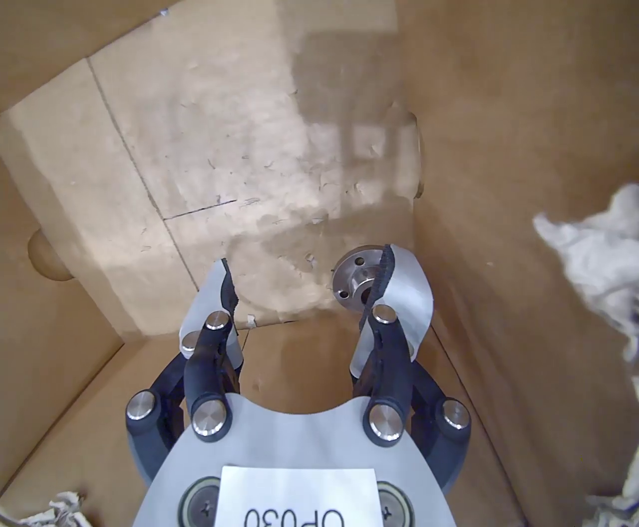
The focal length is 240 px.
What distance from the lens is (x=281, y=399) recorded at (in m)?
0.151

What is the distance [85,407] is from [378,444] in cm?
24.4

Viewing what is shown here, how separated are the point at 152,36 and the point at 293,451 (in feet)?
0.654

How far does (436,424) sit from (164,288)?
0.213m

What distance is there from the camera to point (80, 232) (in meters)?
0.186

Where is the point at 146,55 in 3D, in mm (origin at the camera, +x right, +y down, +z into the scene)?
(-91, -114, 128)

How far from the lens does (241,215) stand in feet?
0.549

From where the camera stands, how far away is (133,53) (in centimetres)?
12.8

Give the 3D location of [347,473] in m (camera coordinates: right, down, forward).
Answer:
(0.009, 0.047, 0.047)

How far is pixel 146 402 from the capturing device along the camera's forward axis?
0.069 meters

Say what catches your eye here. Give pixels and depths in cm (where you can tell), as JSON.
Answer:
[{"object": "open brown cardboard box", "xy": [149, 125], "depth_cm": 14.6}, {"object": "crumpled pale paper wad", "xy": [595, 243]}]

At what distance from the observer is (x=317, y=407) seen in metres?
0.141

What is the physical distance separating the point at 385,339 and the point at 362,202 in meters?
0.098

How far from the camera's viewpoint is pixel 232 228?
17.3cm

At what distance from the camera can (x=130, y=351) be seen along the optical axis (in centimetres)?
22.6

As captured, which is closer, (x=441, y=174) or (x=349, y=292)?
(x=441, y=174)

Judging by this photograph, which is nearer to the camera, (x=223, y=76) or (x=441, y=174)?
(x=441, y=174)
